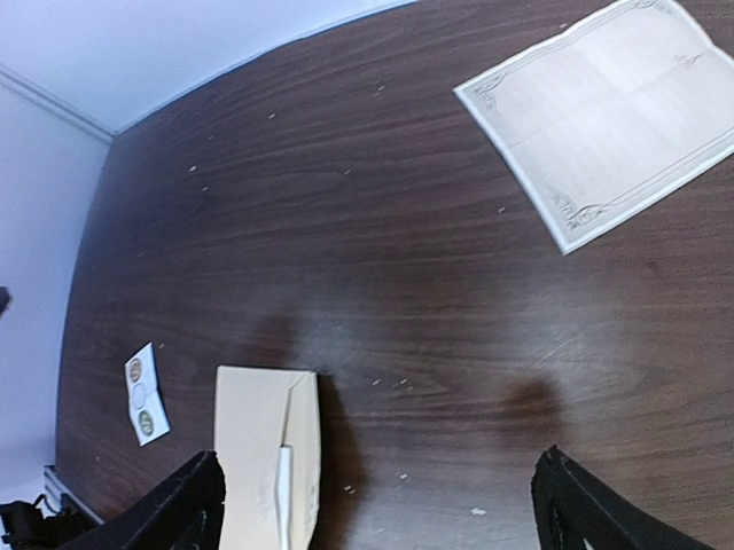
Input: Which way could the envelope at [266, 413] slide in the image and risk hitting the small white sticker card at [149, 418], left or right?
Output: left
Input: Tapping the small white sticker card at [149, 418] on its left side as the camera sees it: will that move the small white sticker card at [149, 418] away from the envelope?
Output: no
